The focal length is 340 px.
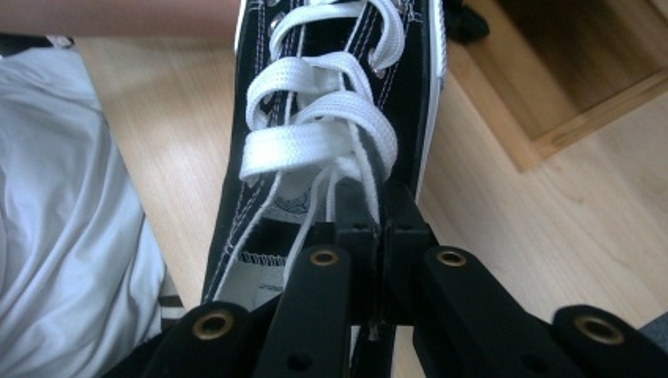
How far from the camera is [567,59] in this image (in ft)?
1.075

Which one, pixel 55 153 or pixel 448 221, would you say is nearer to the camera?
pixel 448 221

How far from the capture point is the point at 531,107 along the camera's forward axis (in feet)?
1.043

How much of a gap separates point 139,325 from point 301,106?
36.0 centimetres

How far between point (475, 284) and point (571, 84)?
345mm

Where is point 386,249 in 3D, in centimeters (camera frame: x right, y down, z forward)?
(1.3, 1.5, 8.1)

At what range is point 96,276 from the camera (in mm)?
326

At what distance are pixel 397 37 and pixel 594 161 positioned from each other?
0.288 metres

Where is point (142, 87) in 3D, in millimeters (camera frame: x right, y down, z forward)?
(-189, -100, 337)

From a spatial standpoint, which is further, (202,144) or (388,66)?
(202,144)

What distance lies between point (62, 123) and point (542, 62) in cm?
49.0

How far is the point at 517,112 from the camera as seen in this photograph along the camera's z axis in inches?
12.49

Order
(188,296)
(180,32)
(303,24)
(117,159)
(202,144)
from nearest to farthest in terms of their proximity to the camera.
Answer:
(303,24), (180,32), (188,296), (202,144), (117,159)

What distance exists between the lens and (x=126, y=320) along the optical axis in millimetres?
347

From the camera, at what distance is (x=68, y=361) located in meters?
0.320

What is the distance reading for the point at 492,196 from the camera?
1.007ft

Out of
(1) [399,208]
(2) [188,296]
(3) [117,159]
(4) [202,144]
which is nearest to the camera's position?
(1) [399,208]

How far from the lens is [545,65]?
1.073 feet

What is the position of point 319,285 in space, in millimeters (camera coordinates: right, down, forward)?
(-3, 18, 65)

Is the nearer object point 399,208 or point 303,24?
point 399,208

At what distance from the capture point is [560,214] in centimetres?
30.2

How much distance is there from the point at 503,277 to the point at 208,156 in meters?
0.285

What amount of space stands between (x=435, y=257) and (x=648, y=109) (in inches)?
14.96
